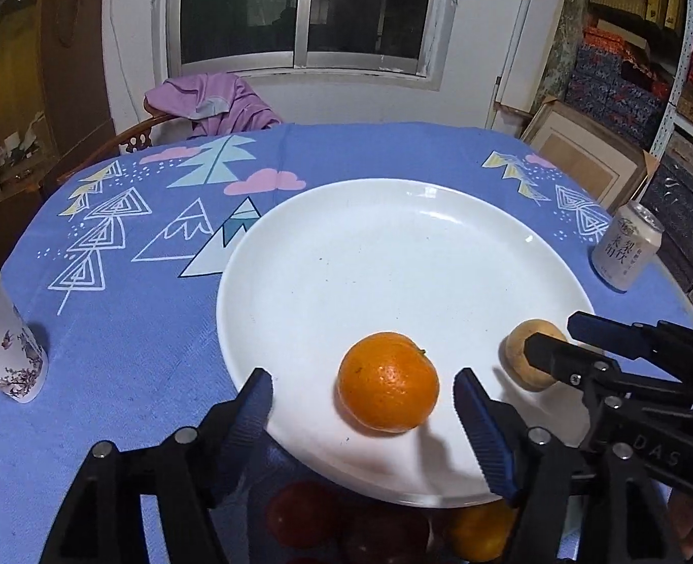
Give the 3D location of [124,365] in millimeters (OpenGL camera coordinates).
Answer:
(-149, -53, -163)

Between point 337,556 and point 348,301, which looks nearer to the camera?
point 337,556

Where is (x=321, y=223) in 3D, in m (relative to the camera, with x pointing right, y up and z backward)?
(-0.020, 0.046, -0.243)

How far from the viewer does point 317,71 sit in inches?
40.83

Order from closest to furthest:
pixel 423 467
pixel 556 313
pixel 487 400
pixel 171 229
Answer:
pixel 487 400
pixel 423 467
pixel 556 313
pixel 171 229

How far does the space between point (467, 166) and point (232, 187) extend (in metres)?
0.306

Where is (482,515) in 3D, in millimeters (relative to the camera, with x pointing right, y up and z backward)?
(56, -97, -94)

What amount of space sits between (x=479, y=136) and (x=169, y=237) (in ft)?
1.676

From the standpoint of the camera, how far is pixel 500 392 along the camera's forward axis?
0.163 metres

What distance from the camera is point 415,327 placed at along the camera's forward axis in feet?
0.641

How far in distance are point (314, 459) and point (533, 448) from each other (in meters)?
0.081

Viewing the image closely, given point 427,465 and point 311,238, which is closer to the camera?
point 427,465

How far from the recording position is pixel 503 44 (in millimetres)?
944

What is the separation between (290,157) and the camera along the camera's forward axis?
35.4 cm

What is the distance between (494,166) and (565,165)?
3.141 ft

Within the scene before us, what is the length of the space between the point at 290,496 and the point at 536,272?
24.0 centimetres

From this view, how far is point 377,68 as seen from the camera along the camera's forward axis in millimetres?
1117

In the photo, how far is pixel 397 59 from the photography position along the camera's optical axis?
1.099 metres

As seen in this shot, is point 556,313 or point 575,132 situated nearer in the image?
point 556,313

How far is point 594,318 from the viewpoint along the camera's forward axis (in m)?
0.143

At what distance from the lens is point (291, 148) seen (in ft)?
1.218

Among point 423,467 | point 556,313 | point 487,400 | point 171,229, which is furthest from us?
point 171,229

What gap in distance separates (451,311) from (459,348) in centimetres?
3.1
